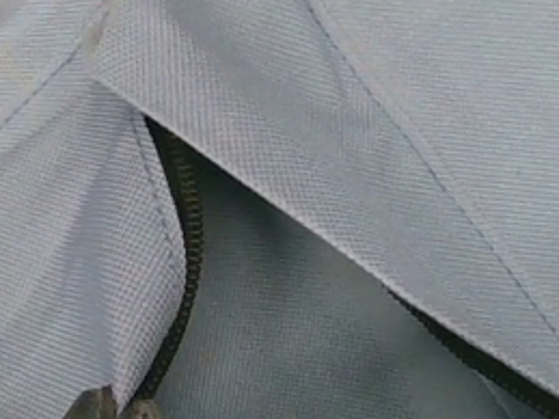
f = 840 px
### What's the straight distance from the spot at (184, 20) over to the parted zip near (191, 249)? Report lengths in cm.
5.0

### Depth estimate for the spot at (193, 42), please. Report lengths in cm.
18.0

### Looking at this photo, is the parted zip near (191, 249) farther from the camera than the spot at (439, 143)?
No

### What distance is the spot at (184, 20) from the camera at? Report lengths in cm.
18.4

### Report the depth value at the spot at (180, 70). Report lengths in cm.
17.4

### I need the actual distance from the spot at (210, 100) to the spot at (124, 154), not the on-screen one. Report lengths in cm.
2.4

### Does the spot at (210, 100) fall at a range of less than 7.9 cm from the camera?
No

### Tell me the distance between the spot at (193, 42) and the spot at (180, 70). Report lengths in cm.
0.9

